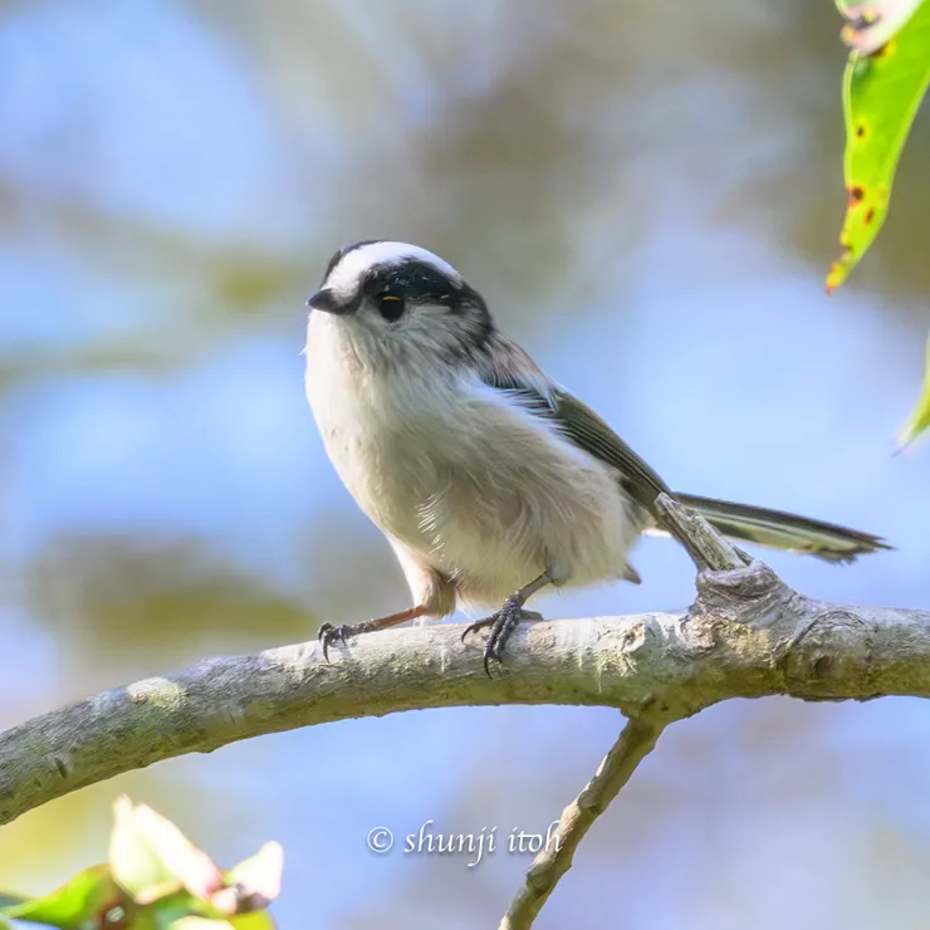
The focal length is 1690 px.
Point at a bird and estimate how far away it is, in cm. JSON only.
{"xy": [485, 450], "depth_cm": 31.8}
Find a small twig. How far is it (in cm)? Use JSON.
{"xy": [581, 821], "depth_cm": 25.9}
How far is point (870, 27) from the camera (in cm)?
17.2
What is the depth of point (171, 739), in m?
0.264
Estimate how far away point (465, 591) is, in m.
0.342
